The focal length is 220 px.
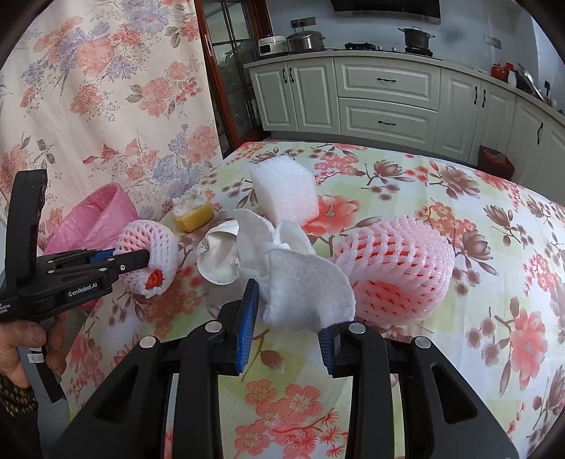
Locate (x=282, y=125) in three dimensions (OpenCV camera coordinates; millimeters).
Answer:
(-1, -926, 1804)

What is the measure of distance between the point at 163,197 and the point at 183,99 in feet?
0.962

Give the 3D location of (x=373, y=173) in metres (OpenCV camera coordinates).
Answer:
(0.135, -0.083, 0.299)

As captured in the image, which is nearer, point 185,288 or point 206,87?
point 185,288

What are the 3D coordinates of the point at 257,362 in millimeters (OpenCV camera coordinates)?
(-20, 108, 154)

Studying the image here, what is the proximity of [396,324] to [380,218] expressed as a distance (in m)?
0.133

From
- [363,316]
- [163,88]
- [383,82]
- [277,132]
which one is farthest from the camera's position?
[277,132]

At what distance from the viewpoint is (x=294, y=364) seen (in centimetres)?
14.8

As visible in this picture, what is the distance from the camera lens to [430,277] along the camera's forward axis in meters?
0.107

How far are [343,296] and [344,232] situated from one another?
5.95 inches

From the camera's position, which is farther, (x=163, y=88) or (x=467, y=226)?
(x=163, y=88)

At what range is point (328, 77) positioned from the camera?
128.0 centimetres

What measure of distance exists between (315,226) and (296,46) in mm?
1777

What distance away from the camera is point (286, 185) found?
21.6 centimetres

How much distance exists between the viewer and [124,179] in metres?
0.438

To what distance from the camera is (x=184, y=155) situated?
1.898ft

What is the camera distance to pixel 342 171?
31.7cm

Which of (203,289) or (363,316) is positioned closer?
(363,316)

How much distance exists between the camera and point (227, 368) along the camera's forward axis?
0.209 feet

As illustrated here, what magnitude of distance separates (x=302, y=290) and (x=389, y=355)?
5.0cm

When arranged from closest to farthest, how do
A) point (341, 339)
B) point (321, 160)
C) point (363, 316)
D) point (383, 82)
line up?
point (341, 339) < point (363, 316) < point (321, 160) < point (383, 82)

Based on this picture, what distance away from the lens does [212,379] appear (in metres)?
0.053

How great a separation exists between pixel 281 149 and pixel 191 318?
0.333 metres
